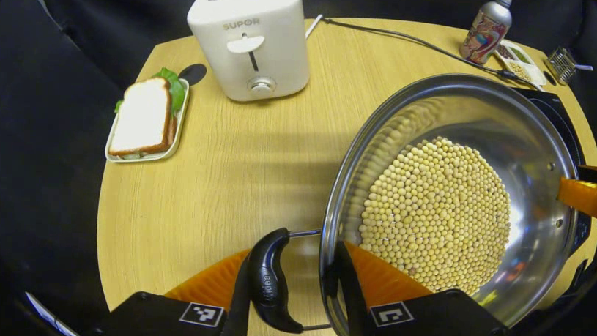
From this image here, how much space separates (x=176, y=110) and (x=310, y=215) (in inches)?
8.31

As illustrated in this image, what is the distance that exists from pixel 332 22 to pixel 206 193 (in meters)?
0.36

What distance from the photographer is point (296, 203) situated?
8.77 inches

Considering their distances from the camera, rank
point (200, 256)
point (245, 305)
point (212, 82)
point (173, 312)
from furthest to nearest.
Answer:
point (212, 82) > point (200, 256) > point (245, 305) > point (173, 312)

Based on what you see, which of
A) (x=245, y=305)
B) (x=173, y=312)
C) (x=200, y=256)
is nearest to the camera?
(x=173, y=312)

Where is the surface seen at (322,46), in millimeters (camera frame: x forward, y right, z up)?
(303, 35, 204)

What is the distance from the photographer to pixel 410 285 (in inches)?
3.44

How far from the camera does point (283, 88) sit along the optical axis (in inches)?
9.74

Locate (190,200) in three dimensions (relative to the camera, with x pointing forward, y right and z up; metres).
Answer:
(0.230, -0.114, -0.041)

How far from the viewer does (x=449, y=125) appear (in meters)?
0.18

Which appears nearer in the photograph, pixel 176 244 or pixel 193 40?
pixel 176 244

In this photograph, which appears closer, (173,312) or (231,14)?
(173,312)

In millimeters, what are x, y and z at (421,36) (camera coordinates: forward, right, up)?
(305, 215, 256)

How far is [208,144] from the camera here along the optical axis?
253mm

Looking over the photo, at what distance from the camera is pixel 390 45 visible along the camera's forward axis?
0.973 ft

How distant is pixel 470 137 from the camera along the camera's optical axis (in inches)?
7.21

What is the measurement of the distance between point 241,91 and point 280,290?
22.6cm

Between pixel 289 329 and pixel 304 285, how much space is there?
9.3cm

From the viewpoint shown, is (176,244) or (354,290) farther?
(176,244)

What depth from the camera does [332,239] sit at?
0.12 metres

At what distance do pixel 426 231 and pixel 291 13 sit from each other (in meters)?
0.24

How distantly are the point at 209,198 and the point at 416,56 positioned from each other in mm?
356

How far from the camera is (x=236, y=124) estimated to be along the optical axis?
260 millimetres
